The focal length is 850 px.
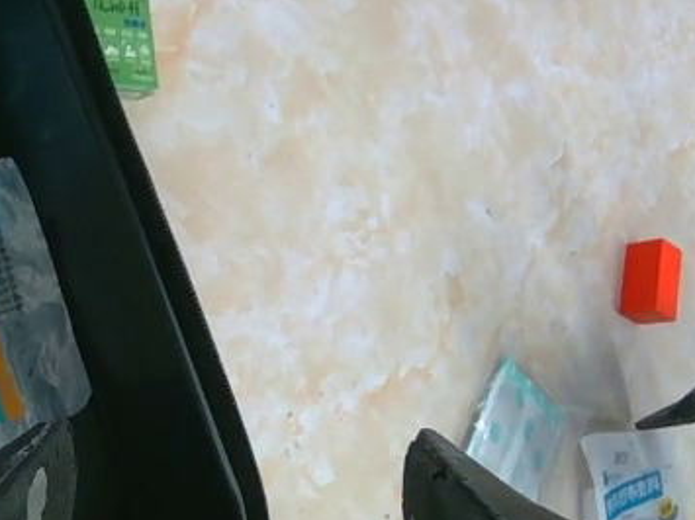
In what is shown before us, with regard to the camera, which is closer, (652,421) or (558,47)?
(652,421)

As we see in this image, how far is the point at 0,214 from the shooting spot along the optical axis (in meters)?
0.285

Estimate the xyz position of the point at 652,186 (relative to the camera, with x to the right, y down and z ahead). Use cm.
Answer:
(21.1, -4.9, 63.7)

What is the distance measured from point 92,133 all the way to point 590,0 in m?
0.448

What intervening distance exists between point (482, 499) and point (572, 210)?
0.478 metres

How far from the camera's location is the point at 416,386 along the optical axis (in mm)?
450

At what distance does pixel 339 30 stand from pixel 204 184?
0.124m

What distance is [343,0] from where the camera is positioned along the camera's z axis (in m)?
0.454

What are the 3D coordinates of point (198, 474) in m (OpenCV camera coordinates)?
(-0.050, 0.072, 0.277)

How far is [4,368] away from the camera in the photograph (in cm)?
28.7

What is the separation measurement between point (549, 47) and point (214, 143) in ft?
0.903

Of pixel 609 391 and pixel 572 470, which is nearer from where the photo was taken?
pixel 572 470

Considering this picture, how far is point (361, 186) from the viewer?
1.455 ft

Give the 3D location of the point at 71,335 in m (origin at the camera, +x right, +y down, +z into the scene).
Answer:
(-0.102, 0.028, 0.302)

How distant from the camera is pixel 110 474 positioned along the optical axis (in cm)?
31.6

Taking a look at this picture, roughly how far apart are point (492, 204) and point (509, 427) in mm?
129

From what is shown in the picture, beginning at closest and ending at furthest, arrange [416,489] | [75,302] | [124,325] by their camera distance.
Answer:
[416,489]
[124,325]
[75,302]

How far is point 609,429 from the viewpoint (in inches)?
22.06

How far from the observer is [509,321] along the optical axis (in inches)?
20.03

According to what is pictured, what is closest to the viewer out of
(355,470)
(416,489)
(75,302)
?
(416,489)

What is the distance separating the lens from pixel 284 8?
42.6 centimetres

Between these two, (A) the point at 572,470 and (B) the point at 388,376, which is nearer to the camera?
(B) the point at 388,376

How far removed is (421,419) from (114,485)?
0.185 m
